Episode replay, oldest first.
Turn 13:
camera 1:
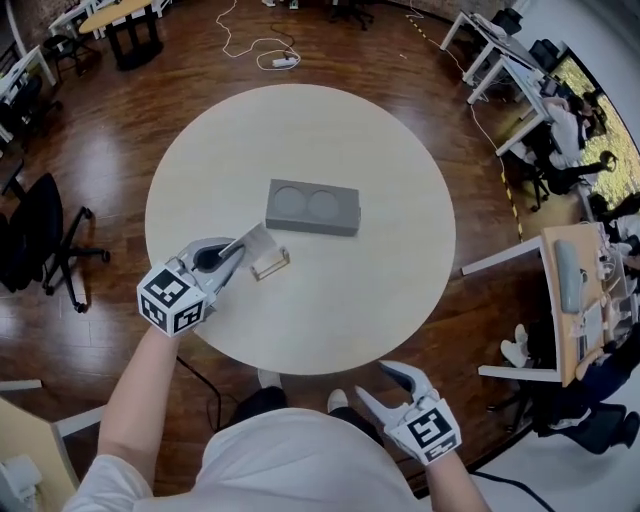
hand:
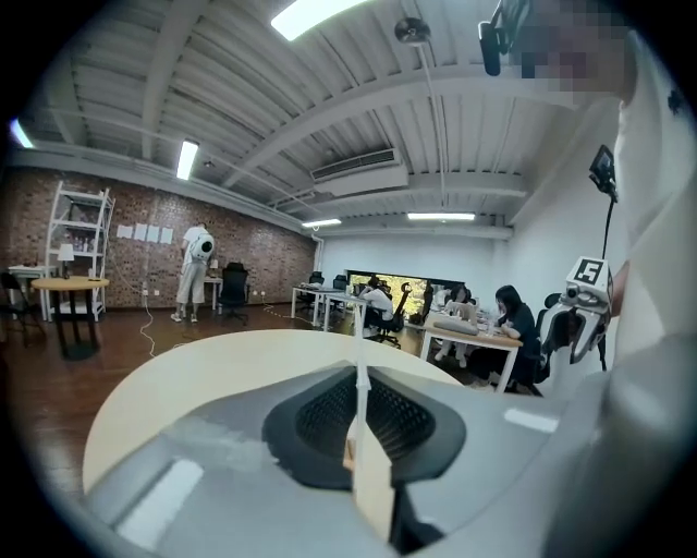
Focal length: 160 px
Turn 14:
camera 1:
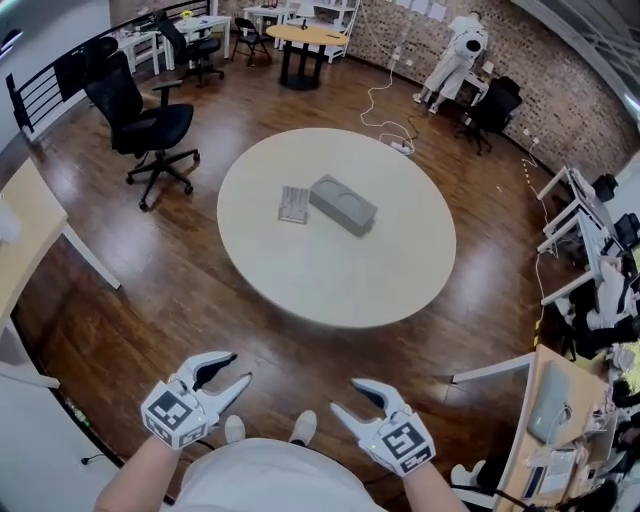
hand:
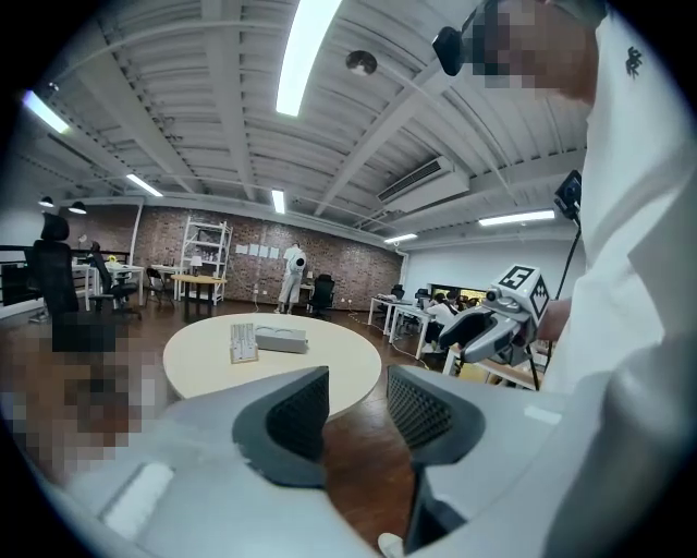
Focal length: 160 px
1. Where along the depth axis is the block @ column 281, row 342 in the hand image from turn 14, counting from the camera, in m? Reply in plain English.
The camera's distance to the block @ column 281, row 342 in the hand image from turn 14 comes out to 0.62 m.
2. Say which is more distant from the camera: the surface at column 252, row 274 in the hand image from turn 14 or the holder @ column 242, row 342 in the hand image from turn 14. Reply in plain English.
For the surface at column 252, row 274 in the hand image from turn 14 versus the holder @ column 242, row 342 in the hand image from turn 14, the deeper object is the surface at column 252, row 274 in the hand image from turn 14.
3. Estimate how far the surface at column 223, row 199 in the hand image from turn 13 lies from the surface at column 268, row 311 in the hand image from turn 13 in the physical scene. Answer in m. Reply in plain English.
The segment joining the surface at column 268, row 311 in the hand image from turn 13 and the surface at column 223, row 199 in the hand image from turn 13 has a length of 2.70 m.
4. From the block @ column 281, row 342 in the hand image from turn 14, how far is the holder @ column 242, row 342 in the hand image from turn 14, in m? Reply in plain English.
The actual distance between the block @ column 281, row 342 in the hand image from turn 14 and the holder @ column 242, row 342 in the hand image from turn 14 is close to 0.16 m.
